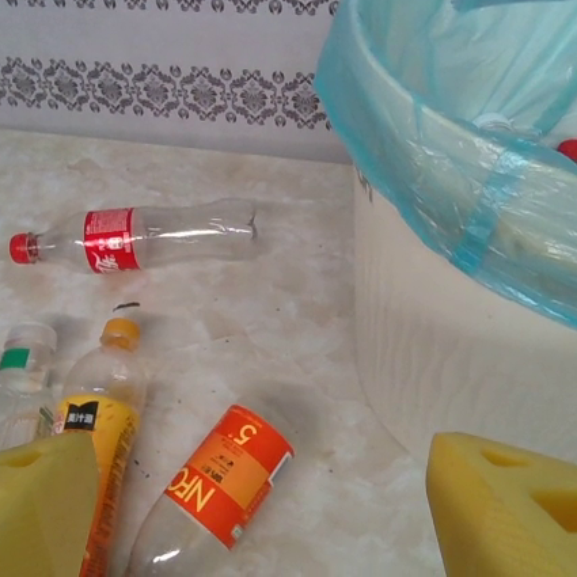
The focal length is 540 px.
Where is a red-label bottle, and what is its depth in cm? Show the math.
Position in the image: (137, 234)
Edge pixels: (9, 250), (258, 227)
Size in the image = √((258 - 9)² + (250 - 227)²) = 250 px
Real size ≈ 24.2 cm
Depth = focal length · real size / size in the image = 540 · 24.2 / 250 = 52.3 cm
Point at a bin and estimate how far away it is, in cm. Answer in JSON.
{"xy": [477, 333], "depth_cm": 23.8}
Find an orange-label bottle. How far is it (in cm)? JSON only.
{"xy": [219, 482], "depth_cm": 33.9}
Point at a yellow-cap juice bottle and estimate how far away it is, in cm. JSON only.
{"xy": [103, 428], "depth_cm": 37.4}
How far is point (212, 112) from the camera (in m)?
0.64
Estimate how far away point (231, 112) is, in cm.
62.8
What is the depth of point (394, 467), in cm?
39.6
